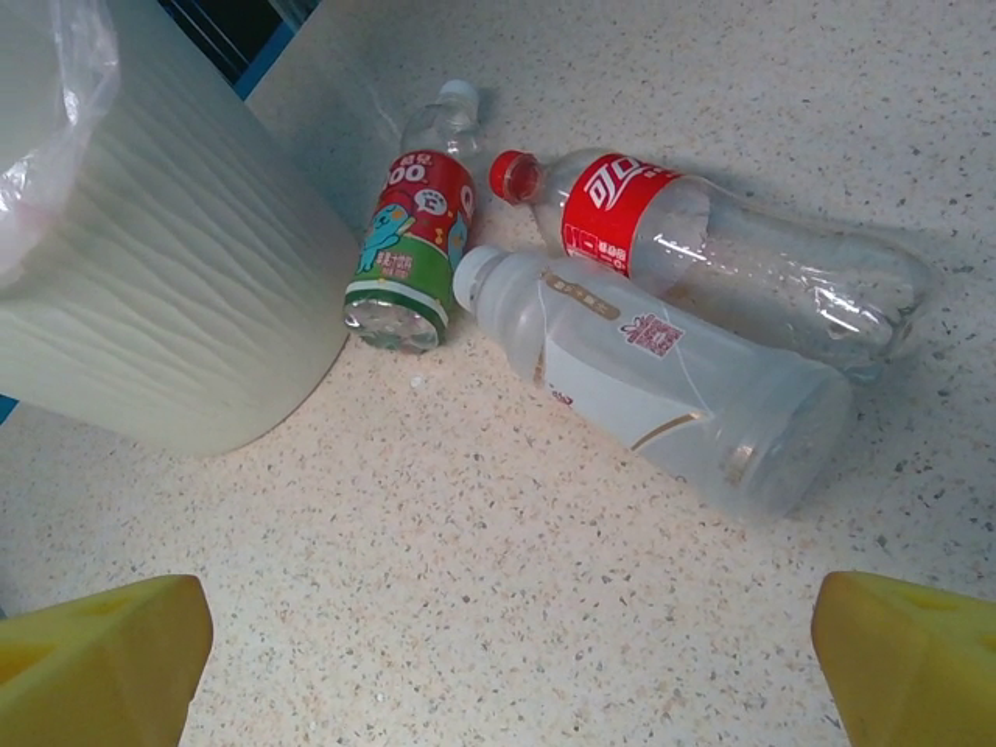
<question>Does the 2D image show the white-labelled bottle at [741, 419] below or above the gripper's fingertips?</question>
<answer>The white-labelled bottle at [741, 419] appears above the gripper's fingertips in the 2D image.</answer>
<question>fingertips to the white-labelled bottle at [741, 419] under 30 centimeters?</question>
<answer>yes</answer>
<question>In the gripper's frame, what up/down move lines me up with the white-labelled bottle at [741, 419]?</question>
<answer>The up/down move of the end effector in its own frame that lines it up with the white-labelled bottle at [741, 419] is 3.3 centimeters down.</answer>
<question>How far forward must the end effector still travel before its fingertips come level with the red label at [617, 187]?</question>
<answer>23.4 centimeters.</answer>
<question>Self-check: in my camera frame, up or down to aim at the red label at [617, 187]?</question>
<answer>It has to go up to point at the red label at [617, 187].</answer>
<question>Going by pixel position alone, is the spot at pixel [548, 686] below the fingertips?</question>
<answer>Yes.</answer>
